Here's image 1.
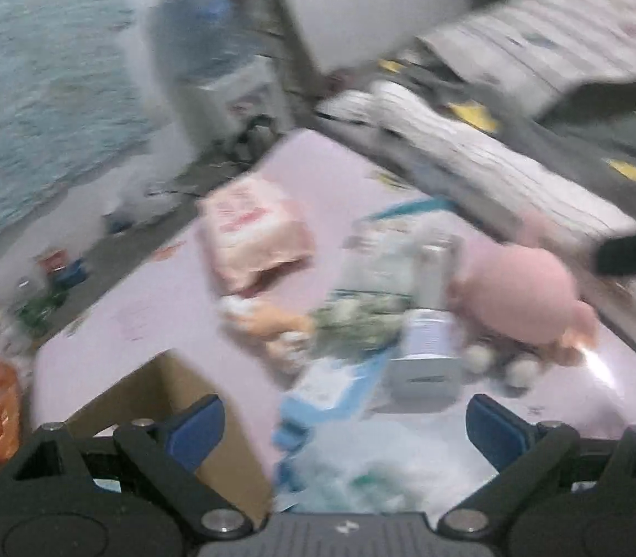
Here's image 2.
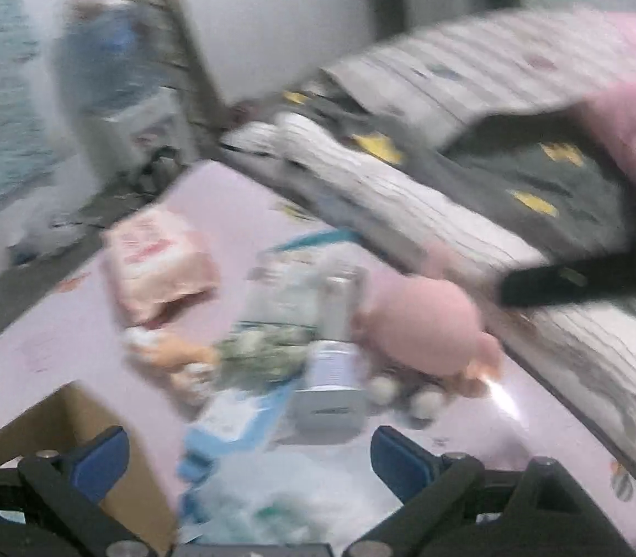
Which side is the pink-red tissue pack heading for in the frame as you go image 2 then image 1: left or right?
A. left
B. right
B. right
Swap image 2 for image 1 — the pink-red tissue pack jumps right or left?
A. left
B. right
B. right
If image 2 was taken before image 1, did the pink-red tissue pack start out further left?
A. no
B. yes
B. yes
